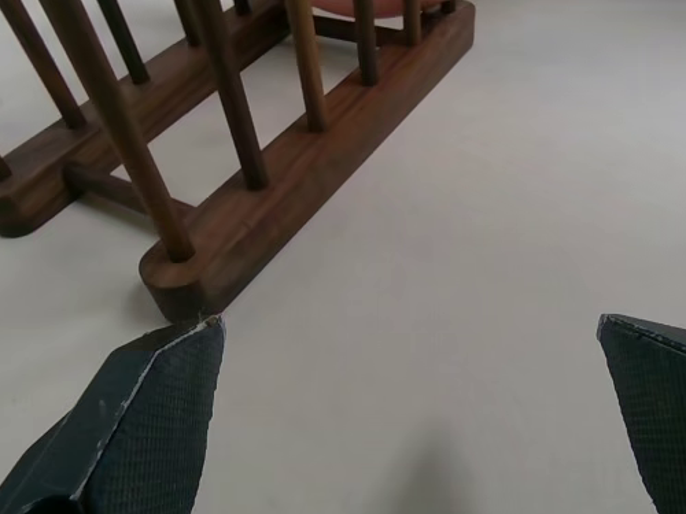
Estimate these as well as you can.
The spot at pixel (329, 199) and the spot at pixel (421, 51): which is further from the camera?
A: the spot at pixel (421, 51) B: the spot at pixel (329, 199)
A
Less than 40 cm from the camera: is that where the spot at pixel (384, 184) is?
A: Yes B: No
A
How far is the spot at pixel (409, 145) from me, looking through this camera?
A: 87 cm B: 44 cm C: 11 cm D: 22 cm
D
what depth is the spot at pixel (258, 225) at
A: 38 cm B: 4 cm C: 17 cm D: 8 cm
C
